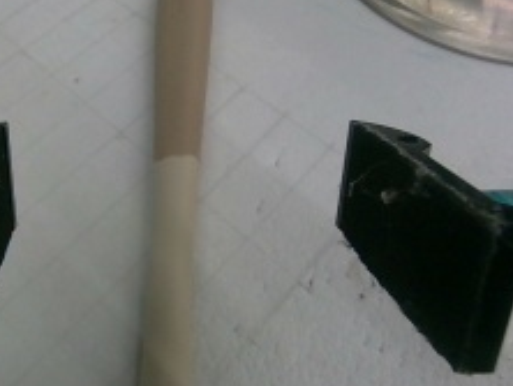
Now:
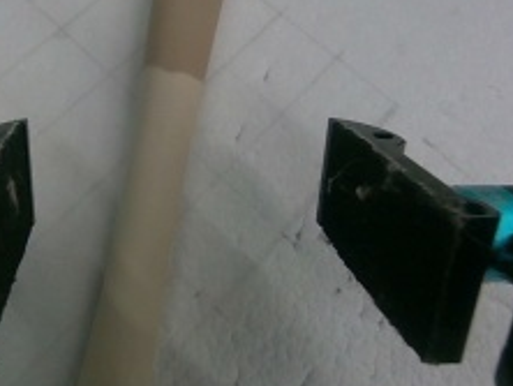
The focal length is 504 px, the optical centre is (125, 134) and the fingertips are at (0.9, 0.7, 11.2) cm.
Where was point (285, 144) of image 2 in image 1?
[295, 212]
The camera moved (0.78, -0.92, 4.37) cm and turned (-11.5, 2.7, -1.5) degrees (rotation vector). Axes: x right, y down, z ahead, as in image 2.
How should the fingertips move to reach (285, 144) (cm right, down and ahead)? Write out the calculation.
Match in image 1: (295, 212)
Lens distortion: small
Without the rotation = (295, 212) rotated by (11.5, -2.7, 1.5) degrees = (266, 114)
Disparity in y = 114 - 144 = -30 px
Pixels from centre = 114 - 134 = -20 px
Depth = (focal length · move down - pixels from centre · move ahead) / disparity = (504 · (-0.92) - (-20) · 4.37) / (-30) = (-463.68 - (-87.4)) / (-30) = -376.28 / (-30) = 12.5 cm
Right of the camera = (x - centre x) · depth / focal length = (285 - 125) · 12.5 / 504 = 4.0 cm
Down from the camera = (y - centre y) · depth / focal length = (144 - 134) · 12.5 / 504 = 0.2 cm
Offset = (right, down, depth) - fingertips = (4.0, 0.2, 12.5) - (0.9, 0.7, 11.2) = (3.1, -0.5, 1.3) cm
Between the fingers? maybe
